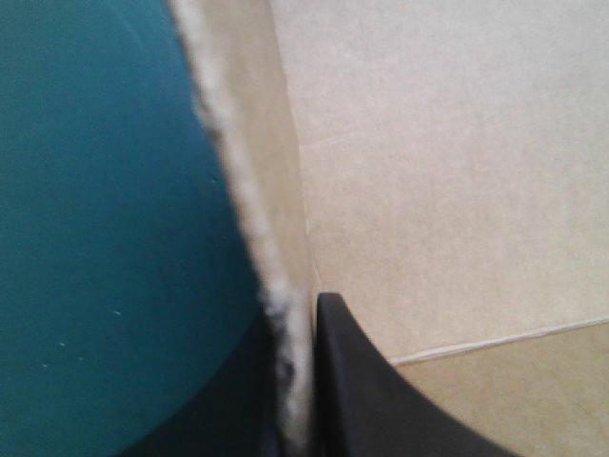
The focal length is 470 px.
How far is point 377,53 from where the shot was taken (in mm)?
196

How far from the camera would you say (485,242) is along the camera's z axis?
0.206m

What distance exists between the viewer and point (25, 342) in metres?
0.212

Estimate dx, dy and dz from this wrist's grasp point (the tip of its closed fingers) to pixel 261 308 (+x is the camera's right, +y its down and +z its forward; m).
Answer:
(-0.019, 0.015, 0.088)

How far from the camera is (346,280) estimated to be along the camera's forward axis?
0.666 ft

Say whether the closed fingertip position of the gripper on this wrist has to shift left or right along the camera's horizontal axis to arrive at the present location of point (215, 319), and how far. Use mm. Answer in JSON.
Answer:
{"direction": "left", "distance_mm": 40}

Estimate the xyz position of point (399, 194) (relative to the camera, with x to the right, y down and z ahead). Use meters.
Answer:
(0.042, -0.005, 0.202)

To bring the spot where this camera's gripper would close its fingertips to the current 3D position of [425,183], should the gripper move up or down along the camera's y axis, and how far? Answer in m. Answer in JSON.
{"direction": "up", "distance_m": 0.041}

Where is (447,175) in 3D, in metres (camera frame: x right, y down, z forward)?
(0.063, -0.013, 0.202)

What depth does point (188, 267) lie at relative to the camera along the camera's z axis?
0.207 meters

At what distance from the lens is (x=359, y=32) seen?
19.4cm

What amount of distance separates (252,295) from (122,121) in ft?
0.305

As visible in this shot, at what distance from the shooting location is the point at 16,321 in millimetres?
210

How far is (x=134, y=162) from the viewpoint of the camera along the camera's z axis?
7.89 inches

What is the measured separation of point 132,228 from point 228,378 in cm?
14.0

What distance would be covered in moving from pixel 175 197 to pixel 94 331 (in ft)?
0.233

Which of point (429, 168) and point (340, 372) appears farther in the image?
point (429, 168)

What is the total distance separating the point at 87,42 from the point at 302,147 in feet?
0.319

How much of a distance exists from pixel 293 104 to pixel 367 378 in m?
0.140

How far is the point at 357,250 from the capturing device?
203 mm

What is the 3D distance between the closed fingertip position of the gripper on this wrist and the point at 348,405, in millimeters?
50

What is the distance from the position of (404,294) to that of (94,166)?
14.4 centimetres

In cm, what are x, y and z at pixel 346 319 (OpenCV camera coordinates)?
(1.0, 2.4, 10.1)

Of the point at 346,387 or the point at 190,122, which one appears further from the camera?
the point at 190,122

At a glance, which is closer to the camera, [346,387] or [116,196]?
[346,387]
